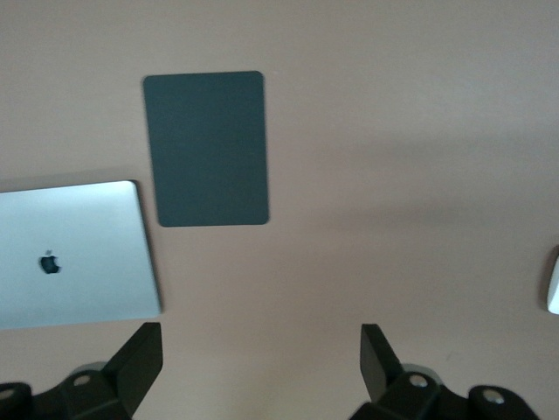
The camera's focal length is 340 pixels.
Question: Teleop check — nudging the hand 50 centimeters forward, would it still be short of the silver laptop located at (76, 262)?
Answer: no

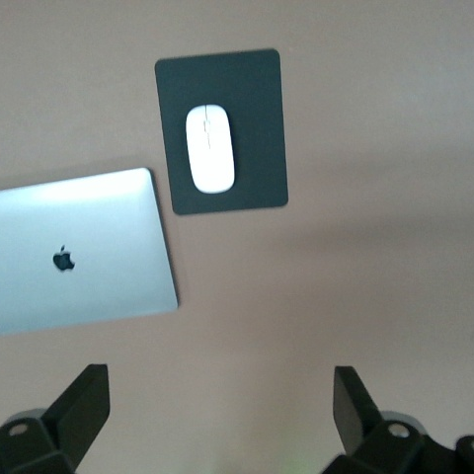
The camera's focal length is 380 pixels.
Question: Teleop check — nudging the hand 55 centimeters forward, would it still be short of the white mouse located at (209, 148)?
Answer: no

